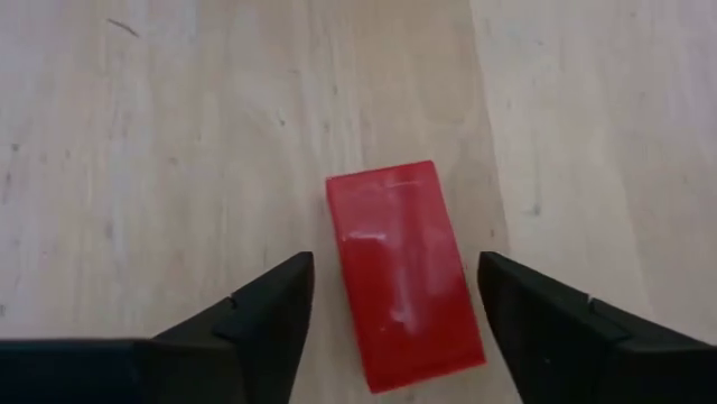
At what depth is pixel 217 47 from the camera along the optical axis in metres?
0.13

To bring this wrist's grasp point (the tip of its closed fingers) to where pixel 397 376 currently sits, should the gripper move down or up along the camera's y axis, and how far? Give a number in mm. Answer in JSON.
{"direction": "down", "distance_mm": 24}

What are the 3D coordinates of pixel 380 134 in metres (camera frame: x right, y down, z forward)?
(0.007, -0.025, 0.126)

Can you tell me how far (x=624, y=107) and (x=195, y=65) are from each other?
0.508 ft

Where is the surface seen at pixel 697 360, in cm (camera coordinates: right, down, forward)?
(4.1, 1.9, 4.4)

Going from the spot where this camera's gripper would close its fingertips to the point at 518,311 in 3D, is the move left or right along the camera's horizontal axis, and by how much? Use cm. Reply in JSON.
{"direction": "right", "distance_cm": 2.5}

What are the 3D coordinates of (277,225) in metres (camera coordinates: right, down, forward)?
(-0.027, 0.006, 0.118)

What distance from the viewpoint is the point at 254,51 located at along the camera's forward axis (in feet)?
0.43

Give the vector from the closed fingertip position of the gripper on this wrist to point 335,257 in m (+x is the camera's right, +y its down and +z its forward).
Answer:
(-0.019, -0.002, 0.008)

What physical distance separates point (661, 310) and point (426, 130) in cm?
9.6

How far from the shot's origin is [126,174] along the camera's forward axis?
0.12 m

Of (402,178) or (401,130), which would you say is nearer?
(402,178)

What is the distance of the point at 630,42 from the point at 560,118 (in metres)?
0.04

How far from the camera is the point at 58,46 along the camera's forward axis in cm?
12.7

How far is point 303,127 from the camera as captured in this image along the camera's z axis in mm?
125

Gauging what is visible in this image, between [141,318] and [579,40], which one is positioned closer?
[141,318]

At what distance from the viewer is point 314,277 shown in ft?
0.37

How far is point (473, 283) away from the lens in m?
0.12

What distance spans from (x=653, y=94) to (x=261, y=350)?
15.8cm

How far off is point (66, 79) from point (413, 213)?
4.99 inches

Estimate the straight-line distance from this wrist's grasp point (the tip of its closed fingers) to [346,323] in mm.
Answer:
23

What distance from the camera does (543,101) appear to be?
0.13m

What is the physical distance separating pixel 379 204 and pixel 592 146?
0.09 m

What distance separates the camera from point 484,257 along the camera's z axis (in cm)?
10.1
